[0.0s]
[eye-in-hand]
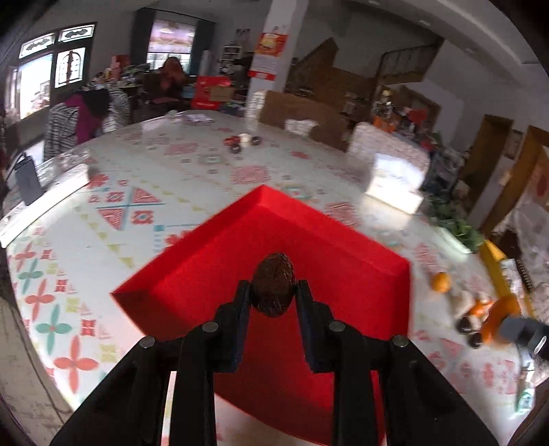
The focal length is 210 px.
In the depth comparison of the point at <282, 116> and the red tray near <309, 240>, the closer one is the red tray near <309, 240>.
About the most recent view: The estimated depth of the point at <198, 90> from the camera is 84 inches.
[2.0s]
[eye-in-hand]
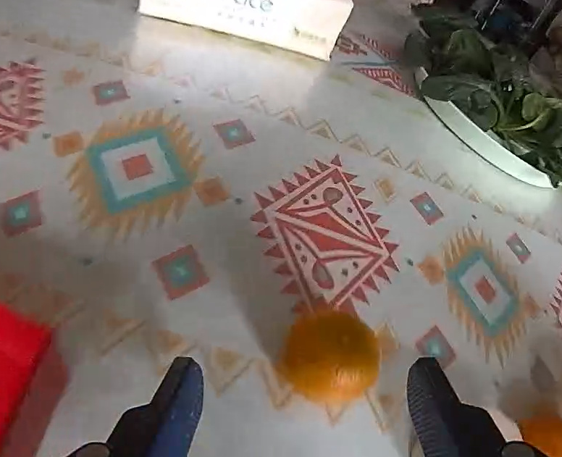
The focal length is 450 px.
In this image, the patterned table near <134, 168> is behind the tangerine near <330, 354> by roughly 2 inches.
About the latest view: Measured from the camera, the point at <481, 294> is 8 inches away.
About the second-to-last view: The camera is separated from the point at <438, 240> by 15 inches.
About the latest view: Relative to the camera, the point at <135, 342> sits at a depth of 6 inches.
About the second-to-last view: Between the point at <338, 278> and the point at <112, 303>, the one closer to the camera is the point at <112, 303>.
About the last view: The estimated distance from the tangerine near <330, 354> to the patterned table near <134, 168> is 5 inches.
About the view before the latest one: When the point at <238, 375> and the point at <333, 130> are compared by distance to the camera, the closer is the point at <238, 375>.
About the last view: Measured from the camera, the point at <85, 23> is 10 inches away.
